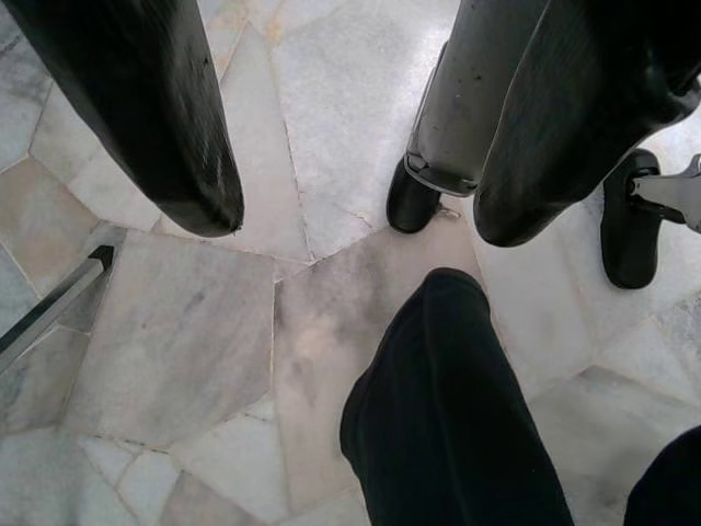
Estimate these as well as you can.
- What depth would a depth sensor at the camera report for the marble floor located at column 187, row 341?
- 63.7cm
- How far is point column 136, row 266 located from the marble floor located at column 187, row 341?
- 13.5cm
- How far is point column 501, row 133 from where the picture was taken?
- 8.9cm
